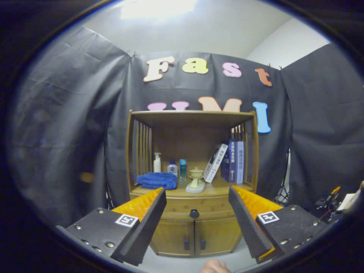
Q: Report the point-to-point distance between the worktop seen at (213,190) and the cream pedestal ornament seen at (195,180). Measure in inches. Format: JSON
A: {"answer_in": 3.9}
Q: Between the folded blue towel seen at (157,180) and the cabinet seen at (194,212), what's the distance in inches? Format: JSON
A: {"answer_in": 9.0}
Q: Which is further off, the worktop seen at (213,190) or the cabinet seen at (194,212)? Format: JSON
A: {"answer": "worktop"}
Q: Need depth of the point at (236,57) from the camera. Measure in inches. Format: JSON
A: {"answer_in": 42.6}
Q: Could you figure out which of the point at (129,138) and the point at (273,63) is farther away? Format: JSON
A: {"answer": "point at (273,63)"}
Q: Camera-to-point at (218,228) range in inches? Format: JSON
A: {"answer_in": 15.1}
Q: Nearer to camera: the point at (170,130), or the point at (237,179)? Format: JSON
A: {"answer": "point at (237,179)"}
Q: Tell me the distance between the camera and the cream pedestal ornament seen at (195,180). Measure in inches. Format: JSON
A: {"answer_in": 20.0}
